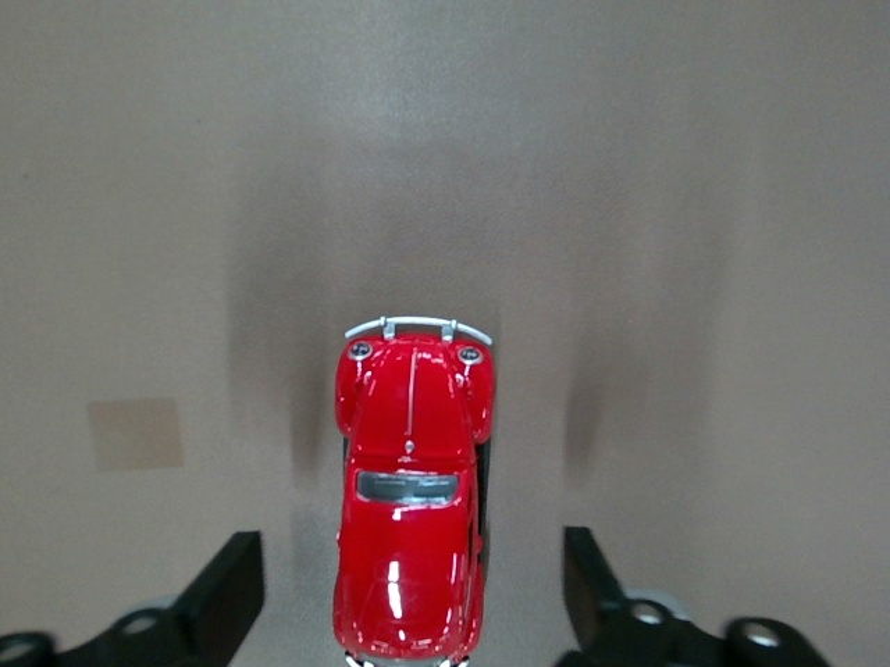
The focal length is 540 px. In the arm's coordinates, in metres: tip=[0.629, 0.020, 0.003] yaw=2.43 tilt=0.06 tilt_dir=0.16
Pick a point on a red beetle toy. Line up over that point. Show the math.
Red beetle toy: at (409, 506)
Where the gripper would land: (415, 543)
Gap right in the picture ≈ 0.002 m
Gap up in the picture ≈ 0.023 m
Picture right, in the arm's axes = (cos(yaw), sin(yaw)) = (cos(2.43), sin(2.43)) = (-0.757, 0.653)
Picture up, in the arm's axes = (-sin(yaw), cos(yaw)) = (-0.653, -0.757)
Move = gap right × picture right + gap up × picture up = 0.002 × (-0.757, 0.653) + 0.023 × (-0.653, -0.757) = (-0.017, -0.016) m
Goal = tip + move = (0.629, 0.020) + (-0.017, -0.016) = (0.612, 0.004) m
Distance to move = √((-0.017)² + (-0.016)²) = 0.023 m
Lined up already (within 0.02 m)? 0.023 ≥ 0.02, so no
